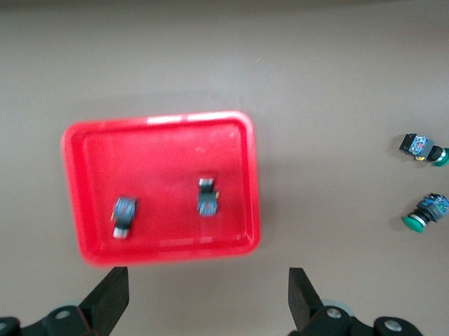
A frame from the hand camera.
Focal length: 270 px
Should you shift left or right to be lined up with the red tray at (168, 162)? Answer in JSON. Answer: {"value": "left"}
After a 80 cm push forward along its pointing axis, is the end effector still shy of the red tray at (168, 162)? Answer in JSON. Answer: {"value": false}
